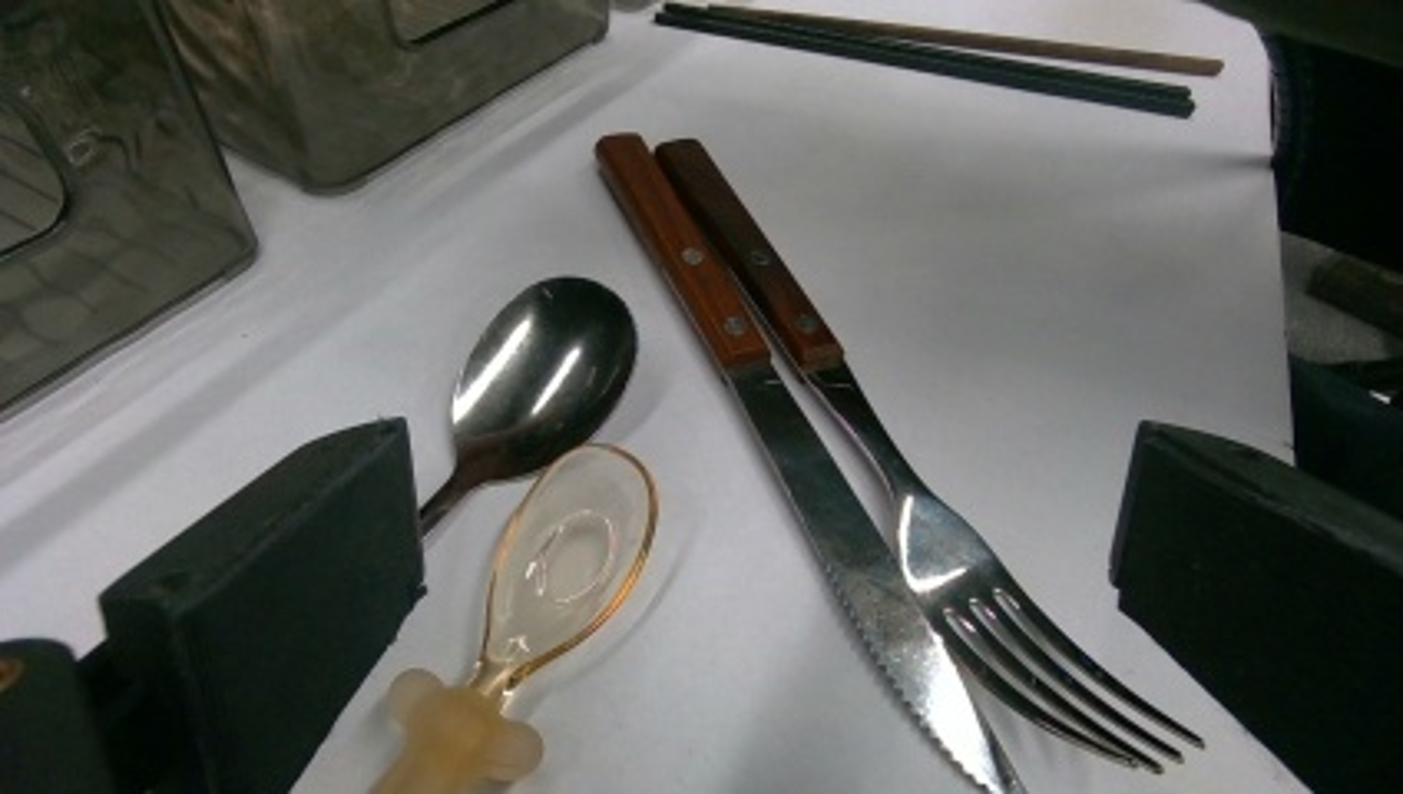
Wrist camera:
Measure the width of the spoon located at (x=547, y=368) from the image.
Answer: Approx. 3.1 cm
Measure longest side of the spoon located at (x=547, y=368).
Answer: Approx. 5.4 cm
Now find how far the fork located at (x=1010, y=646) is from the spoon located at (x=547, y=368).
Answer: Approx. 11.2 cm
